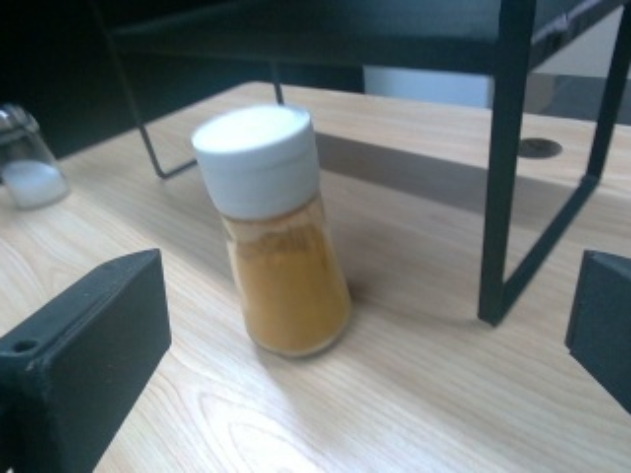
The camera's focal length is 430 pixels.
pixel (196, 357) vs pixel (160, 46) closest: pixel (196, 357)
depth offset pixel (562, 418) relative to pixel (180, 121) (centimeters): -61.4
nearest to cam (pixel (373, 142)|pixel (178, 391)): pixel (178, 391)
